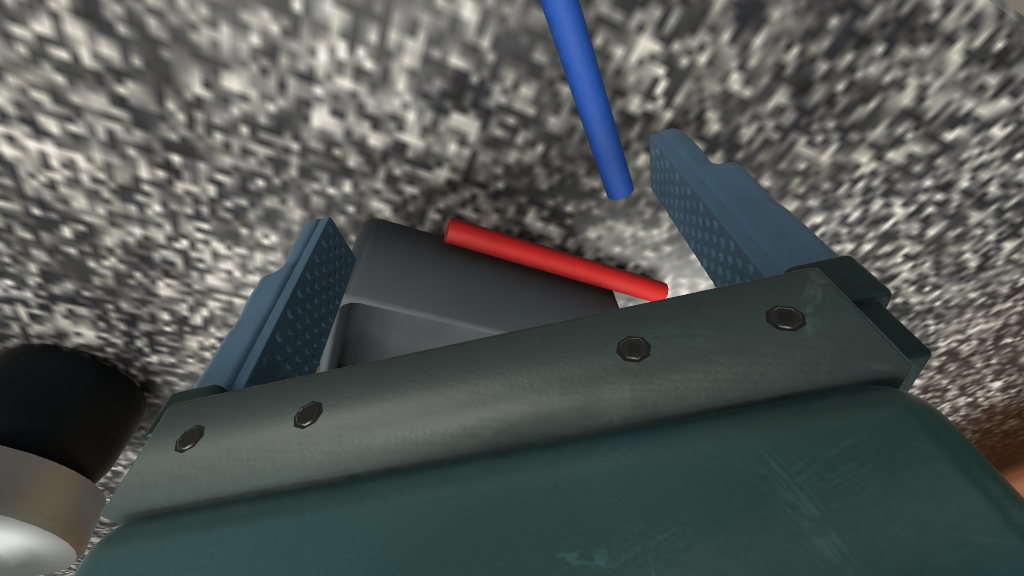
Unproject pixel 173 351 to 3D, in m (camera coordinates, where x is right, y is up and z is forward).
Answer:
(-0.261, -0.049, 0.327)

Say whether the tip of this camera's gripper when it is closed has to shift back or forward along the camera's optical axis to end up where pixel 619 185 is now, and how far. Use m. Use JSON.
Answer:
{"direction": "forward", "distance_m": 0.091}

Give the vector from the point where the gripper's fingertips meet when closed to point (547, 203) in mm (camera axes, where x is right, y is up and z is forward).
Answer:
(29, 22, 113)

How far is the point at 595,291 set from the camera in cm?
29.2

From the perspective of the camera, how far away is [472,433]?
0.056m

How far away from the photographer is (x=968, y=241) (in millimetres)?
304

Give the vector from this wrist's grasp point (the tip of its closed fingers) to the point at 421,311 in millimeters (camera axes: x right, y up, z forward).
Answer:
(-38, -42, 65)

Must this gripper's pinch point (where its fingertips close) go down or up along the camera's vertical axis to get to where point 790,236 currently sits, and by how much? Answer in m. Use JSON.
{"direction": "down", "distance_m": 0.020}

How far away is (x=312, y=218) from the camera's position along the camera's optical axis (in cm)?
26.0

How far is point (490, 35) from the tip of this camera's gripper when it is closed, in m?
0.104

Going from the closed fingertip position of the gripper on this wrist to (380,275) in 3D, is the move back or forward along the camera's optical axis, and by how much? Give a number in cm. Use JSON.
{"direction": "forward", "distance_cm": 7.2}

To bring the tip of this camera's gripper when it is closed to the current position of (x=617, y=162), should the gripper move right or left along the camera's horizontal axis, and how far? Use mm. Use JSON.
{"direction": "right", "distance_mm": 65}

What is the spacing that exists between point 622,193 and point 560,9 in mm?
99

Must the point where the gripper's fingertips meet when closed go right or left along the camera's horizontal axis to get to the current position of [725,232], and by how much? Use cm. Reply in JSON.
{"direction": "right", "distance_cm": 5.5}

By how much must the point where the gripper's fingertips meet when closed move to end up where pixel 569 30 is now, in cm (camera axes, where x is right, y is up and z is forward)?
(3.3, 8.4, 3.9)

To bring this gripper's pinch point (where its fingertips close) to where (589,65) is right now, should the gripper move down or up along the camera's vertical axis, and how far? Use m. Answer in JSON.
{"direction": "up", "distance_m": 0.074}

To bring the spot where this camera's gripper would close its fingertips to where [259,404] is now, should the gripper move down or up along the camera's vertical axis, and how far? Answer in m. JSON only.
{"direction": "down", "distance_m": 0.050}

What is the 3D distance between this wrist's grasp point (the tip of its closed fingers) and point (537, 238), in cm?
13.2
